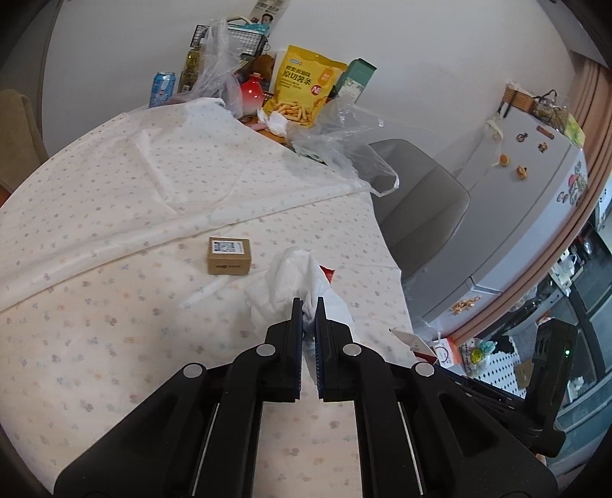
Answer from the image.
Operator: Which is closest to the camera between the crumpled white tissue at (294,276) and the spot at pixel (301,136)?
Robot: The crumpled white tissue at (294,276) is nearer the lens.
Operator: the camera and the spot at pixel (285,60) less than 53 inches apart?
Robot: yes
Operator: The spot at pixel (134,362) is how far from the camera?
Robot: Roughly 141 millimetres from the viewpoint.
